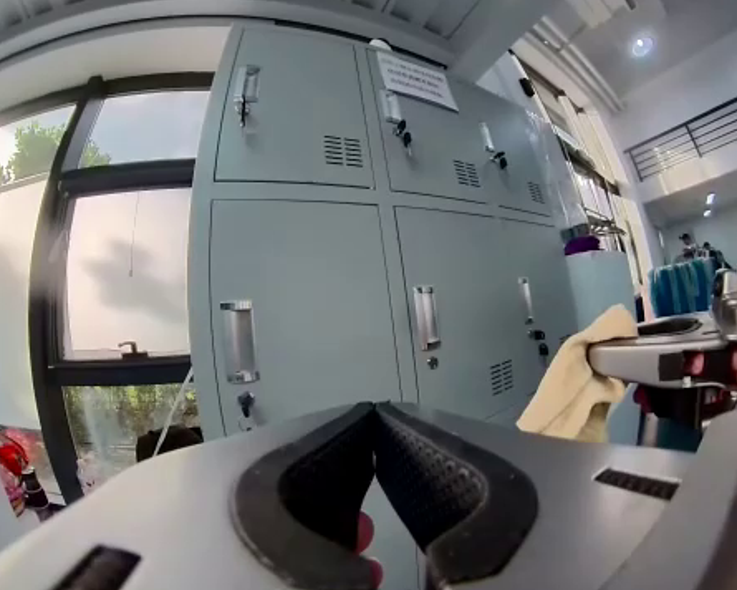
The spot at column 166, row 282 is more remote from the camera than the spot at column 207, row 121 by 52.5 centimetres.
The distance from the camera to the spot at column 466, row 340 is 44.0 centimetres.
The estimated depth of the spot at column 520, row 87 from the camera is 174.3 centimetres.
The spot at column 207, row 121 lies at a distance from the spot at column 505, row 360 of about 70.5 centimetres.
